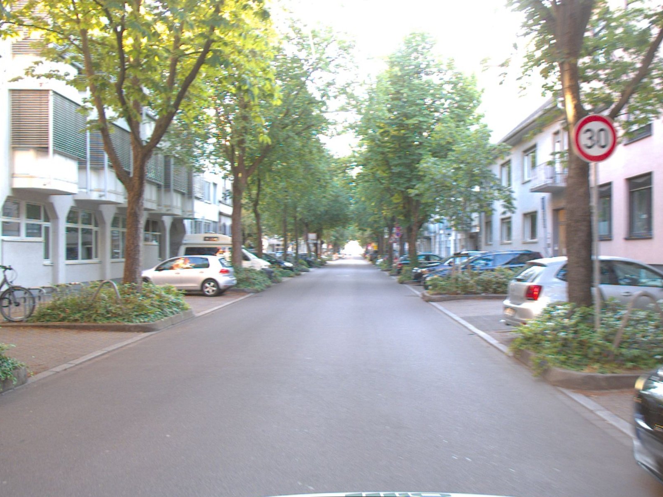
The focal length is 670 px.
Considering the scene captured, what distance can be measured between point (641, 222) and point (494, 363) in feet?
50.0

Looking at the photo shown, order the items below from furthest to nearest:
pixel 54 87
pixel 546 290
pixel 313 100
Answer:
pixel 313 100 > pixel 54 87 > pixel 546 290

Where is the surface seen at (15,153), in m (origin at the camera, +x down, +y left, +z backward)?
(-2.83, 9.91, -21.46)

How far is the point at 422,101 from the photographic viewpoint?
32.0m

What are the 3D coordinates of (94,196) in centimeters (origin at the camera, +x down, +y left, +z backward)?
(-191, 910, -2622)

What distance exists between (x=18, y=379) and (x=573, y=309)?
278 inches

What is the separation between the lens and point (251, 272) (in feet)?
102

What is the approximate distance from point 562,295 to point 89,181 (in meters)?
18.4

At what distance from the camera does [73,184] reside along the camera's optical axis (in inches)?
910

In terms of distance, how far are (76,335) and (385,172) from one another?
25862mm

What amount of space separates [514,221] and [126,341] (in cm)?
2920

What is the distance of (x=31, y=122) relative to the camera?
840 inches

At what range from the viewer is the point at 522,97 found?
12281 mm

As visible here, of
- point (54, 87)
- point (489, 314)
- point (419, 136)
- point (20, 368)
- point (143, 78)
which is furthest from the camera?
point (419, 136)

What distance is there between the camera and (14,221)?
72.5 ft

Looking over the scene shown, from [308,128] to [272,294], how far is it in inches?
315

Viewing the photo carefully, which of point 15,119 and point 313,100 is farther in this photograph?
point 313,100

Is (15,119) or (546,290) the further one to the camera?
(15,119)

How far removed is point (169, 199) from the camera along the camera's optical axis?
35.8 metres

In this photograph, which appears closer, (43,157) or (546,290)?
(546,290)

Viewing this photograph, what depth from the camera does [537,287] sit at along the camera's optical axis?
36.4 ft

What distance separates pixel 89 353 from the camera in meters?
11.0

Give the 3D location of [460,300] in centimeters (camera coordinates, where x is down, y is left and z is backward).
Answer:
(158, -415, -2139)
